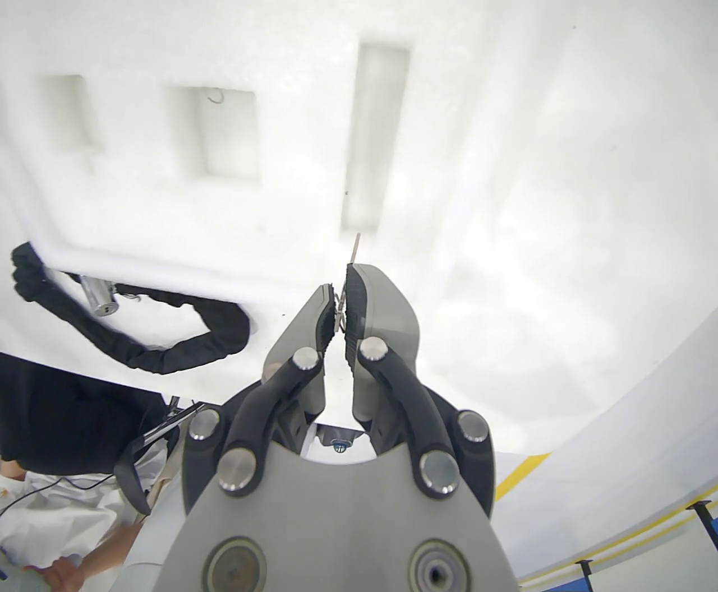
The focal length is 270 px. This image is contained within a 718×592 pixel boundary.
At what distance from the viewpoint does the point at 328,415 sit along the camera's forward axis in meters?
0.355

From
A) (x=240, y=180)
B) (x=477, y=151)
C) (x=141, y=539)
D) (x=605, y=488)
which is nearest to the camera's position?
(x=477, y=151)

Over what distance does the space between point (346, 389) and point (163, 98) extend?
0.305 meters

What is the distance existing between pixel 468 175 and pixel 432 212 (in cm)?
2.6

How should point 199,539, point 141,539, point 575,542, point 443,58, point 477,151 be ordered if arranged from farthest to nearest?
point 575,542 > point 141,539 > point 477,151 > point 443,58 > point 199,539

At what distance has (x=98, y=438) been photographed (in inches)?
19.33

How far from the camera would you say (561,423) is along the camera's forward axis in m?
0.305

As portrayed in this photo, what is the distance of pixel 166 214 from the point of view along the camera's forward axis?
16.8 centimetres

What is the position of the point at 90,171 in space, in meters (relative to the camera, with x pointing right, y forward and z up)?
(-0.164, 0.157, 0.072)

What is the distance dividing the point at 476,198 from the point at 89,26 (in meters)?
0.224

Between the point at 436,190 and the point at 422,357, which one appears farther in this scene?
the point at 422,357

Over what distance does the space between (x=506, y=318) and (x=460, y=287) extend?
0.183 feet

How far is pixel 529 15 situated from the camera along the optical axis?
3.90 inches

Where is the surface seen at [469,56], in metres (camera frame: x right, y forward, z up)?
(0.053, 0.110, 0.101)

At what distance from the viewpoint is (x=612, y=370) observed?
247 mm

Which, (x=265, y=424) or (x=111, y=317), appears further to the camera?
(x=111, y=317)

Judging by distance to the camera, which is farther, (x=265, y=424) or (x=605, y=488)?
(x=605, y=488)

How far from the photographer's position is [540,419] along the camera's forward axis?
0.997ft

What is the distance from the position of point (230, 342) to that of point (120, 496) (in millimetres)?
740

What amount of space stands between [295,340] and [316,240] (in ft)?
0.284

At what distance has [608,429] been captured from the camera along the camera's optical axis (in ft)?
4.072

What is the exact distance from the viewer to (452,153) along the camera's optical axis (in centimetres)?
13.3

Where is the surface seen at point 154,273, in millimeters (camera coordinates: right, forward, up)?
(-145, 192, 8)
